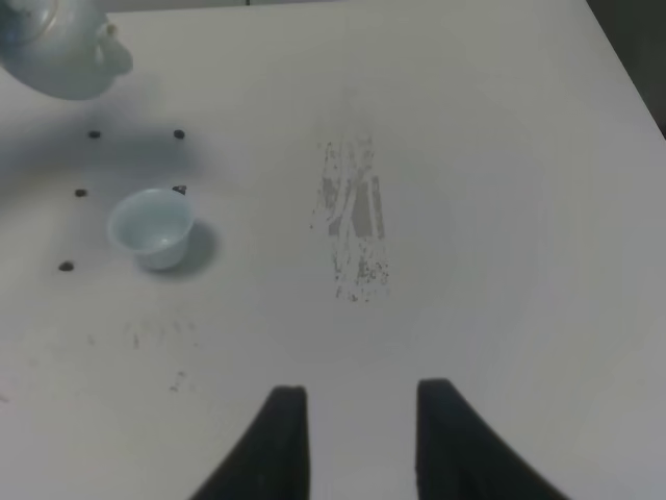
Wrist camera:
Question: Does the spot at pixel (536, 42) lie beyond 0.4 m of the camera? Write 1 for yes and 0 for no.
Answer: 1

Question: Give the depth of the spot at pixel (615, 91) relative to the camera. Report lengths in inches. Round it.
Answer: 22 in

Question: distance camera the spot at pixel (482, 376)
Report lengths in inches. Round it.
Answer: 15 in

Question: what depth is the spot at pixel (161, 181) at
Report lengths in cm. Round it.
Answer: 51 cm

